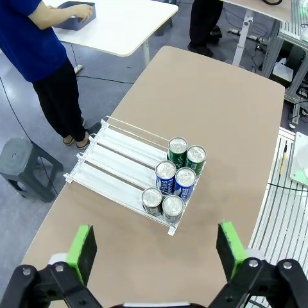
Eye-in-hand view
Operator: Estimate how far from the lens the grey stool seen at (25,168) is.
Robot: about 127.7 cm
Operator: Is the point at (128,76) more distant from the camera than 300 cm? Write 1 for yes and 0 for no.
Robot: 0
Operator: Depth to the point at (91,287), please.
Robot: about 56.4 cm
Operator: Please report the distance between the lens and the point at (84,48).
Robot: about 240.4 cm
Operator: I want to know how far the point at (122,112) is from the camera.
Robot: about 83.6 cm
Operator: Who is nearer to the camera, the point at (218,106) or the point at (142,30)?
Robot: the point at (218,106)
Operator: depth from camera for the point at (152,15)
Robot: about 117.6 cm
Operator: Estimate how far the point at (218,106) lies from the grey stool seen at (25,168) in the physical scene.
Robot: about 115.9 cm
